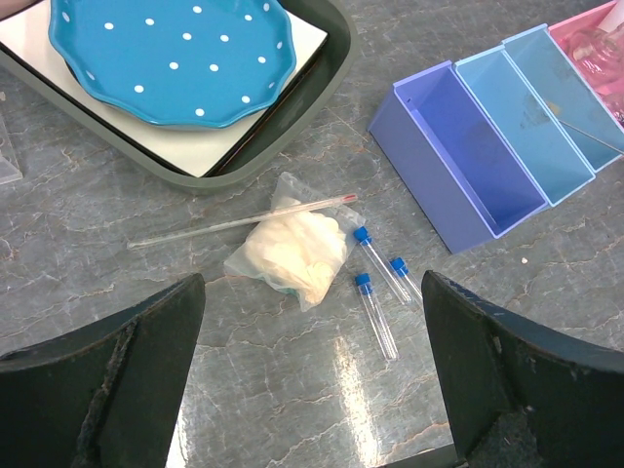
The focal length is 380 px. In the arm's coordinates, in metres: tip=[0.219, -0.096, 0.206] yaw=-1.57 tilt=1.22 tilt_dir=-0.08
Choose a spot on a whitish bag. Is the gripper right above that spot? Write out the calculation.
Whitish bag: pixel (293, 252)
Going straight down, the gripper lands at: (265, 329)
Gap right in the image ≈ 0.019 m
Gap up in the image ≈ 0.062 m
Image right, in the arm's axes = (cos(yaw), sin(yaw)) = (cos(-1.57), sin(-1.57)) = (0.001, -1.000)
Image up, in the arm's axes = (-sin(yaw), cos(yaw)) = (1.000, 0.001)
Move = gap right · image right + gap up · image up = 0.019 · (0.001, -1.000) + 0.062 · (1.000, 0.001) = (0.062, -0.019) m
Goal = tip + move = (0.219, -0.096) + (0.062, -0.019) = (0.281, -0.115) m
Distance to move = √(0.062² + (-0.019)²) = 0.065 m
Lined up (within 0.02 m)? 0.065 ≥ 0.02, so no
